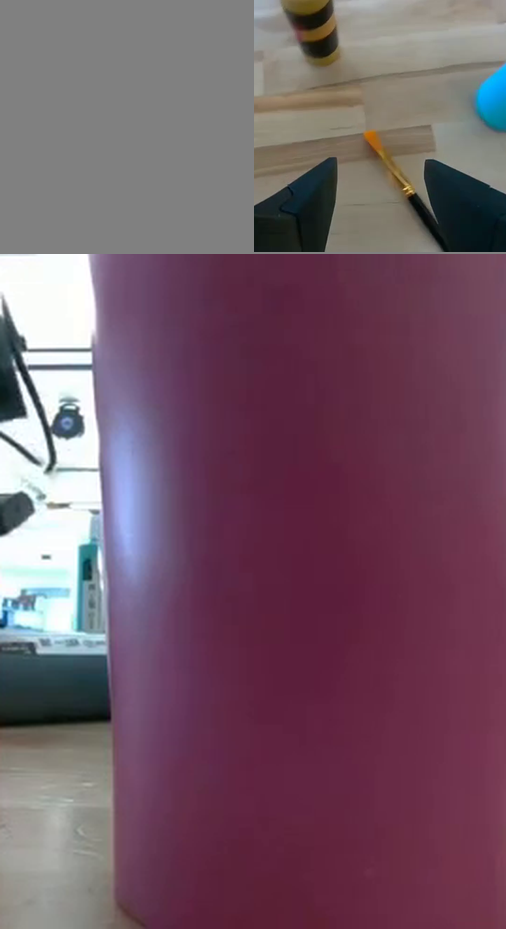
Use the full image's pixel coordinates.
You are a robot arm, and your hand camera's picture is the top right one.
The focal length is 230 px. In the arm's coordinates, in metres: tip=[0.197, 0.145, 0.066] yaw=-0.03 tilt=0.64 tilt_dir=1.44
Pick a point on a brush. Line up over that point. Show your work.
Brush: at (397, 178)
Spot straight below the gripper: (368, 177)
Gap right in the image: about 0.023 m
Gap up in the image: about 0.000 m
Image right, in the arm's axes = (cos(yaw), sin(yaw)) = (cos(-0.03), sin(-0.03)) = (1.000, -0.030)
Image up, in the arm's axes = (-sin(yaw), cos(yaw)) = (0.030, 1.000)
Move = gap right * image right + gap up * image up = 0.023 * (1.000, -0.030) + 0.000 * (0.030, 1.000) = (0.023, -0.001) m
Goal = tip + move = (0.197, 0.145) + (0.023, -0.001) = (0.220, 0.144) m
Length of the move = sqrt(0.023^2 + (-0.001)^2) = 0.023 m
Lined up before the move (within 0.02 m)? 0.023 >= 0.02, so no
